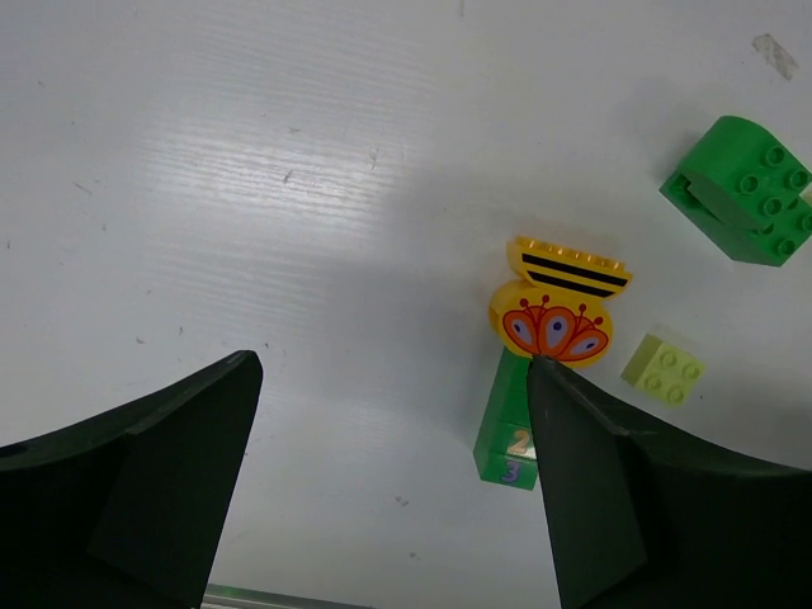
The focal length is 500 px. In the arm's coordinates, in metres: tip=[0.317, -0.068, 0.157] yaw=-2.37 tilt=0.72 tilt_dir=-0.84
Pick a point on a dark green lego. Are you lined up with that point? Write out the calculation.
Dark green lego: pixel (737, 184)
Where the gripper would land if lowered straight down: (387, 298)
Error right in the image: about 0.160 m
Error up in the image: about 0.062 m
Image right, in the arm's axes = (cos(yaw), sin(yaw)) = (cos(-2.37), sin(-2.37)) = (-0.717, -0.697)
Image up, in the arm's axes = (-sin(yaw), cos(yaw)) = (0.697, -0.717)
Move = error right * image right + error up * image up = 0.160 * (-0.717, -0.697) + 0.062 * (0.697, -0.717) = (-0.072, -0.156) m
Goal = tip + move = (0.317, -0.068) + (-0.072, -0.156) = (0.245, -0.224) m
Distance to move = sqrt((-0.072)^2 + (-0.156)^2) = 0.172 m
Lined up (within 0.02 m)? 0.172 >= 0.02, so no
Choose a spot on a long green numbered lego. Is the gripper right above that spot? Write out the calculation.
Long green numbered lego: pixel (503, 451)
Where the gripper would land if lowered straight down: (387, 298)
Error right in the image: about 0.066 m
Error up in the image: about -0.083 m
Image right, in the arm's axes = (cos(yaw), sin(yaw)) = (cos(-2.37), sin(-2.37)) = (-0.717, -0.697)
Image up, in the arm's axes = (-sin(yaw), cos(yaw)) = (0.697, -0.717)
Move = error right * image right + error up * image up = 0.066 * (-0.717, -0.697) + (-0.083) * (0.697, -0.717) = (-0.105, 0.014) m
Goal = tip + move = (0.317, -0.068) + (-0.105, 0.014) = (0.212, -0.054) m
Distance to move = sqrt((-0.105)^2 + 0.014^2) = 0.106 m
Lined up (within 0.02 m)? 0.106 >= 0.02, so no
